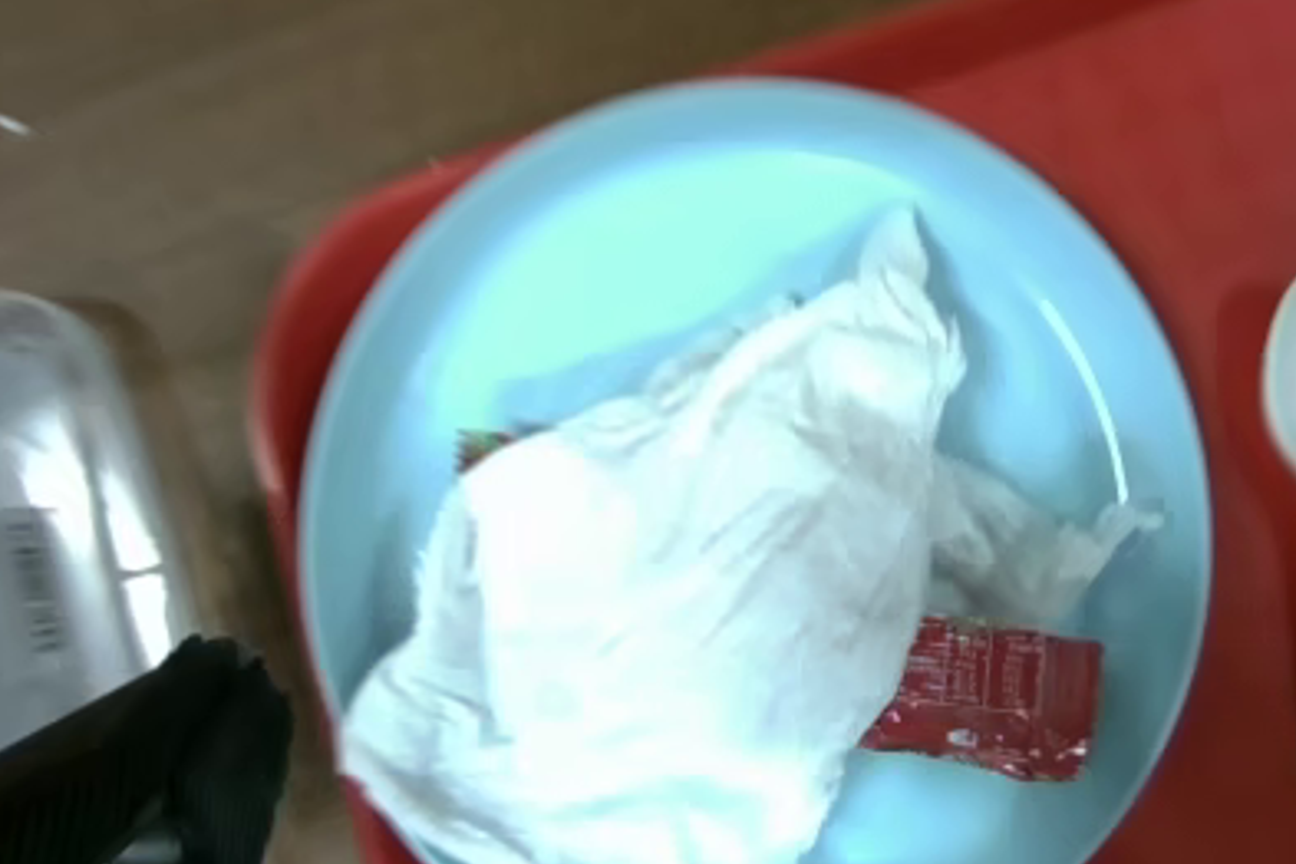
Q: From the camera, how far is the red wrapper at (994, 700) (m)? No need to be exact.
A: Around 0.20 m
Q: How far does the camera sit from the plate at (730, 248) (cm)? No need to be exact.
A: Around 24 cm
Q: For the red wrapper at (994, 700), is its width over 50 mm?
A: No
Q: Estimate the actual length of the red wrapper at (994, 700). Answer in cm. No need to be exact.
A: Around 4 cm
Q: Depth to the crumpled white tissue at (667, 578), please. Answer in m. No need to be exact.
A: Around 0.21 m
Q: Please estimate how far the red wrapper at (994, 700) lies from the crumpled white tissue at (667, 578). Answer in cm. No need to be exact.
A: Around 7 cm
